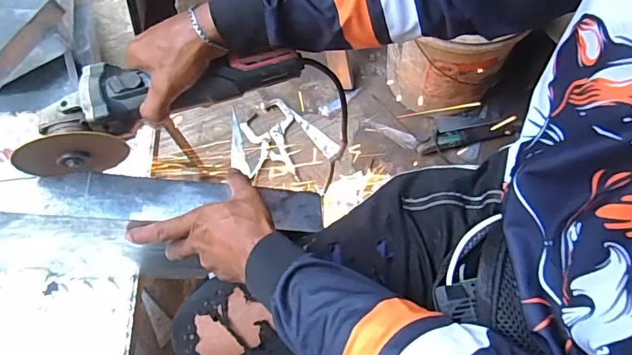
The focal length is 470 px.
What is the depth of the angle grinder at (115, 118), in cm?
48.2
